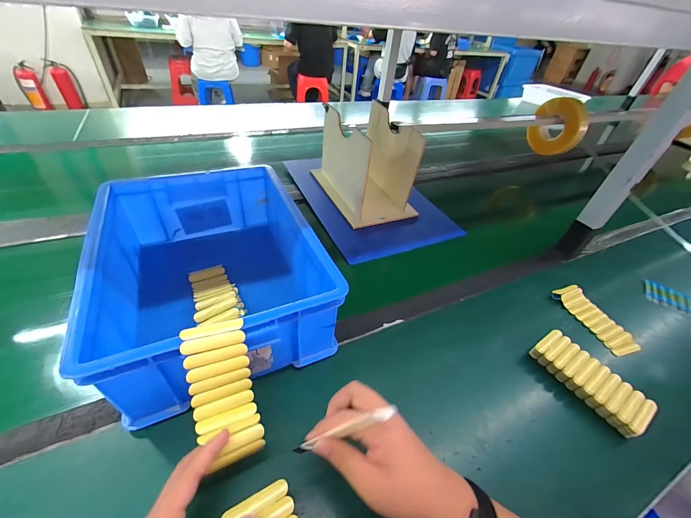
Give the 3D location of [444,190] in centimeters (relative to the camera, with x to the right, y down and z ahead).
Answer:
(60.8, -42.3, 183.9)

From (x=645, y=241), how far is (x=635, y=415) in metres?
0.735

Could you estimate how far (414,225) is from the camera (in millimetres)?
778

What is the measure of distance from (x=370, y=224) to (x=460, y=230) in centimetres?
22.3

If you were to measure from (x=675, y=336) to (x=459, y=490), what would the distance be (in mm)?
794

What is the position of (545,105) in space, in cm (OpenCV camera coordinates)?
(74.5, -57.2, 111.0)

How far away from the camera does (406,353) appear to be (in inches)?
19.87

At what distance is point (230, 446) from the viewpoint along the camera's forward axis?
1.001ft

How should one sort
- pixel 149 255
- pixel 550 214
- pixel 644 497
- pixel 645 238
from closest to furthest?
pixel 644 497 < pixel 149 255 < pixel 645 238 < pixel 550 214

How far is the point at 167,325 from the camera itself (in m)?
0.504

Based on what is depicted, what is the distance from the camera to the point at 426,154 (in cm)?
139.7

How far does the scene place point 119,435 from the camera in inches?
14.77

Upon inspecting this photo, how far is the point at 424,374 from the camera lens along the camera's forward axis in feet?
1.564

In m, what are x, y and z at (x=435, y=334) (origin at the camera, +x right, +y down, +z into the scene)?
(0.162, 0.134, 0.534)

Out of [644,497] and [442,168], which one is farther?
[442,168]

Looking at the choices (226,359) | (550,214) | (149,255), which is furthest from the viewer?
(550,214)

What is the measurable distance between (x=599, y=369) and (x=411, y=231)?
44.0 cm

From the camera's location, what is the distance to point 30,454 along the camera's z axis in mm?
351

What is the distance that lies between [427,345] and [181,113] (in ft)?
5.013

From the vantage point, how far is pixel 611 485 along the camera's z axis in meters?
0.403

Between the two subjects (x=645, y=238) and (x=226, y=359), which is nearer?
(x=226, y=359)

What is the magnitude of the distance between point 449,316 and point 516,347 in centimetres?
12.8

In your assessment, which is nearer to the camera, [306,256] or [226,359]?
[226,359]
